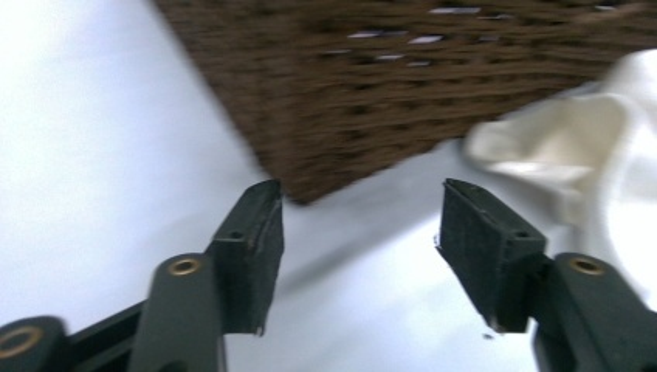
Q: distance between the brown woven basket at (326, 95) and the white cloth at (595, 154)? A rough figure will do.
17 centimetres

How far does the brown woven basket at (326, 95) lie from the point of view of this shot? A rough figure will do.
11 centimetres

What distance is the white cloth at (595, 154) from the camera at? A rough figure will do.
19 centimetres

